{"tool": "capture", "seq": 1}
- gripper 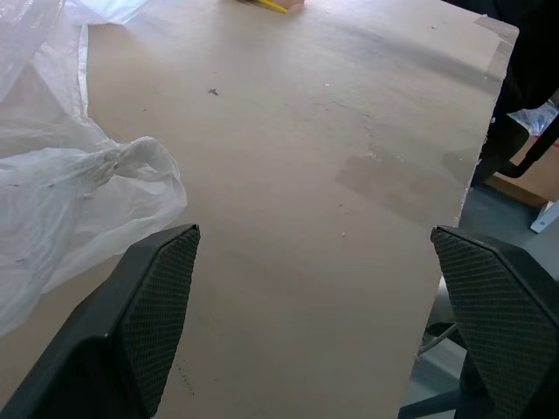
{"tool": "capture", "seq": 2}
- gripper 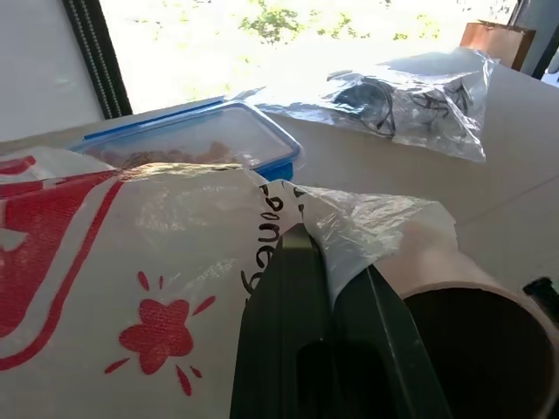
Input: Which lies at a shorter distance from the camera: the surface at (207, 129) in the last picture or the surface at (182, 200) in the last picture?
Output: the surface at (182, 200) in the last picture
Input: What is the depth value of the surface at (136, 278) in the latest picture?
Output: 4.2 inches
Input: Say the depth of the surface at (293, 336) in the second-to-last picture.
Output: 4.6 inches
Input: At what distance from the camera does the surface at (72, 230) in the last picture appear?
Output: 4.5 inches
